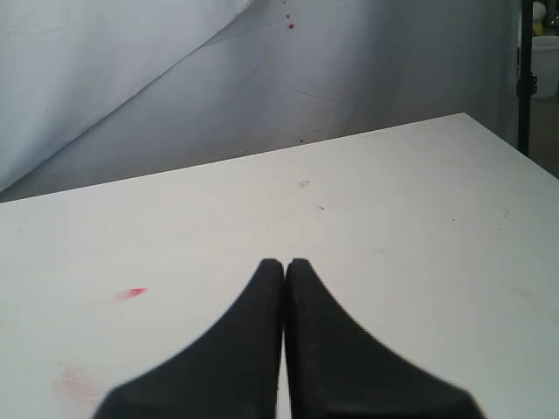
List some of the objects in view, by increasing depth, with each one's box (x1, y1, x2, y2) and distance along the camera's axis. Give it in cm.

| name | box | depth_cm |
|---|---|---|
| black metal pole | [518, 0, 533, 156] | 93.5 |
| white plastic bucket | [532, 36, 559, 99] | 269.4 |

